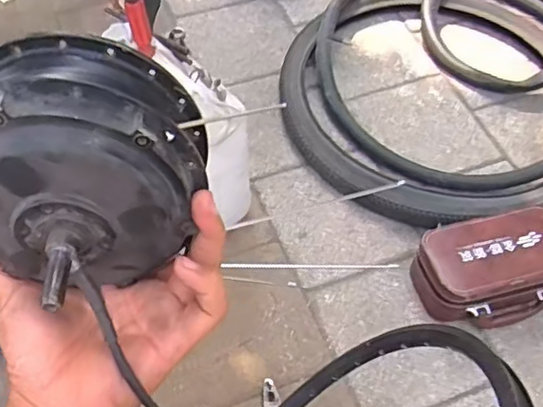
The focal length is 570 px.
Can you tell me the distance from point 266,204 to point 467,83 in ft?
1.686

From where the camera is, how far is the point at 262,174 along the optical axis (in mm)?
1096

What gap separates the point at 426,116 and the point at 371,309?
44.5cm

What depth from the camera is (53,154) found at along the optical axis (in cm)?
27.1

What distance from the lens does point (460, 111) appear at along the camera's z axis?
1190 mm

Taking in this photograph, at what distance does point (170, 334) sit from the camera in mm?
331

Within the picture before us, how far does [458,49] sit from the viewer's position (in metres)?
1.275

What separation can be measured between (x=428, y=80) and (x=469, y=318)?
1.756 feet

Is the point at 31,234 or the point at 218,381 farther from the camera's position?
the point at 218,381

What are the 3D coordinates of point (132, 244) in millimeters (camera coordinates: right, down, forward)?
(-80, 23, 324)

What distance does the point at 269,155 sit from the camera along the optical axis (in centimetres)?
112.6

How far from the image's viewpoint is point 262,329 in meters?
0.934

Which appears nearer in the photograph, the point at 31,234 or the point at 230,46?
the point at 31,234

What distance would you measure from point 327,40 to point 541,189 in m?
0.515

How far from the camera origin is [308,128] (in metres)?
1.078

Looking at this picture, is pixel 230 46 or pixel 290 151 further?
pixel 230 46

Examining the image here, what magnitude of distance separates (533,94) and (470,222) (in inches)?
16.13

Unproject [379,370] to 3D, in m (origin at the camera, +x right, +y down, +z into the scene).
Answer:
(0.169, 0.263, 0.897)

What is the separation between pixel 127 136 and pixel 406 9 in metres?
1.161

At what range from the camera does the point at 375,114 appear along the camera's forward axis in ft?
3.881

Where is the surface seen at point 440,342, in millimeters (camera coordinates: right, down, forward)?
(174, 144, 593)

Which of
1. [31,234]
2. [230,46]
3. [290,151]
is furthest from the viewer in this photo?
[230,46]

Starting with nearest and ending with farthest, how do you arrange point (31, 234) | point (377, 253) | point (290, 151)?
point (31, 234) → point (377, 253) → point (290, 151)
